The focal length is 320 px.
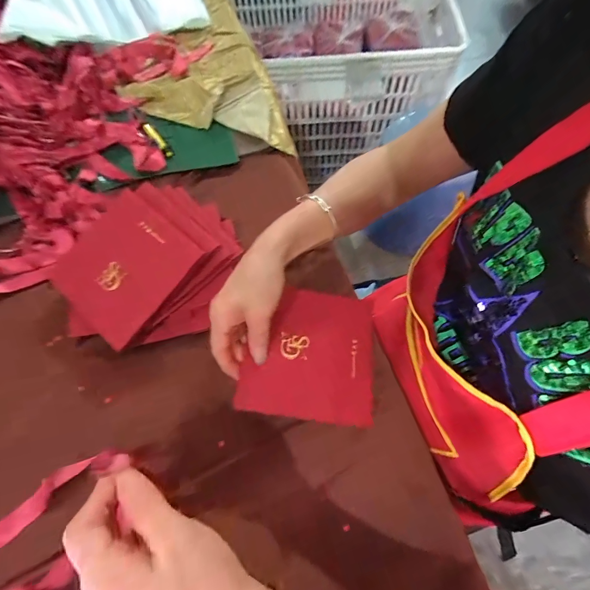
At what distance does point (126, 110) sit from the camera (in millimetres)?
511

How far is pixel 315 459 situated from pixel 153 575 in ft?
0.58

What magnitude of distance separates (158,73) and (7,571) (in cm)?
68.2

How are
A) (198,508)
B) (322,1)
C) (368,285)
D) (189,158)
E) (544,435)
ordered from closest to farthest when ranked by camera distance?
(544,435) → (198,508) → (189,158) → (368,285) → (322,1)

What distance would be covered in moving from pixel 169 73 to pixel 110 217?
0.33 m

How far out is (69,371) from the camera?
36.0 cm

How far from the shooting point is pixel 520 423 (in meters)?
0.21

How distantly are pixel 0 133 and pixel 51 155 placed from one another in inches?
2.23

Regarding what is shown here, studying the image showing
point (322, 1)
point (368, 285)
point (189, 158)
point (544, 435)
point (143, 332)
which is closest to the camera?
point (544, 435)

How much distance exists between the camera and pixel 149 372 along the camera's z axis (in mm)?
363

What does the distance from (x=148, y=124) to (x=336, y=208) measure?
0.35 metres

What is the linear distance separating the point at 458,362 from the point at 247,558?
266mm

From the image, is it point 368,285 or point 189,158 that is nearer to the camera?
point 189,158

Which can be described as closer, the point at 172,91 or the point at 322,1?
the point at 172,91

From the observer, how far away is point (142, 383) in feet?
1.18

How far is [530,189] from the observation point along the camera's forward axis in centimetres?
21.3

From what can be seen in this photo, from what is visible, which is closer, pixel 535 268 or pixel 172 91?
pixel 535 268

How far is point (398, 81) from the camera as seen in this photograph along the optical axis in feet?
2.63

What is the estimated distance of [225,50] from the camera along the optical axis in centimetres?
57.4

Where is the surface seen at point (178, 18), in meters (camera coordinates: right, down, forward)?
(-0.394, -0.932, 1.083)

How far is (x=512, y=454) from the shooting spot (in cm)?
22.9

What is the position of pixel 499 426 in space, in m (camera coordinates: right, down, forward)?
(0.151, 0.097, 0.236)

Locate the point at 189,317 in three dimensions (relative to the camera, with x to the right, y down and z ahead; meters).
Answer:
(-0.120, 0.025, 0.367)
